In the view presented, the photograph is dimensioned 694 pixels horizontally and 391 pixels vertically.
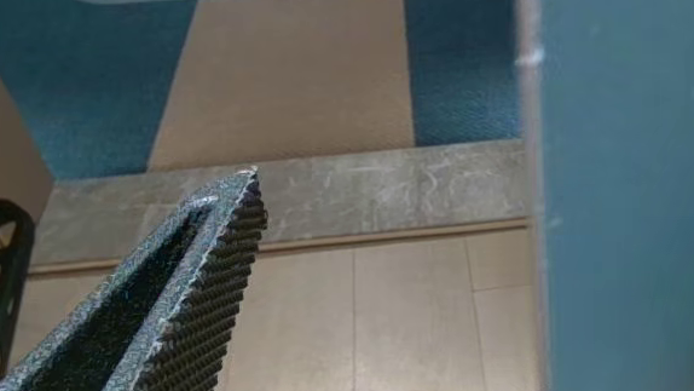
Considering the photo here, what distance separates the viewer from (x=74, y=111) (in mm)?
1904

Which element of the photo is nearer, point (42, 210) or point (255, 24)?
point (42, 210)

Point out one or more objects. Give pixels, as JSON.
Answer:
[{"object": "sign", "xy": [668, 269]}]

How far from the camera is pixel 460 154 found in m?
1.55

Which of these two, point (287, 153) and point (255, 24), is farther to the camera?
point (255, 24)

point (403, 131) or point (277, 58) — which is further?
point (277, 58)

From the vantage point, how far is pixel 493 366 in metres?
1.18

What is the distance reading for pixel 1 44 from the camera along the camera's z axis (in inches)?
86.69

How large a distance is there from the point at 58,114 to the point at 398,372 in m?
1.09

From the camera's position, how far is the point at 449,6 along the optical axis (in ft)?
6.53

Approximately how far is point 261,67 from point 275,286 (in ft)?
2.30

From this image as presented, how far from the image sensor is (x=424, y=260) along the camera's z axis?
1.37m

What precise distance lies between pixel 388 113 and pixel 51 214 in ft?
2.26

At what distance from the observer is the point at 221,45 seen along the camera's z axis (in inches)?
79.73

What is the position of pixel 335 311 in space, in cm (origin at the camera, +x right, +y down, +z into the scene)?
(-1.7, 19.4, 132.5)

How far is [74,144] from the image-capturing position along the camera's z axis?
180.3 cm

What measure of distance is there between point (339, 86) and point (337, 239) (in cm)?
48.9

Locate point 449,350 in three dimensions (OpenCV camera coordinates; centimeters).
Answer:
(16.1, 24.4, 122.0)
